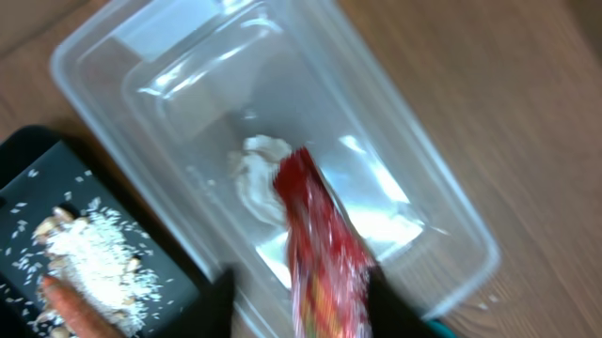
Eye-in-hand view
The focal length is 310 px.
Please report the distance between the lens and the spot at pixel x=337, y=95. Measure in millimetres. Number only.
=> 321
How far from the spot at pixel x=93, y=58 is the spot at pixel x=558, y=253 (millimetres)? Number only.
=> 549
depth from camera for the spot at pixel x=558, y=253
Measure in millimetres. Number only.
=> 350
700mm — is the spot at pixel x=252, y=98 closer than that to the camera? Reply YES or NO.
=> YES.
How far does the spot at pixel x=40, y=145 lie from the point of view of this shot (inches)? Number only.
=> 11.5
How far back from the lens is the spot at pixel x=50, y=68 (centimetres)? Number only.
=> 30.1
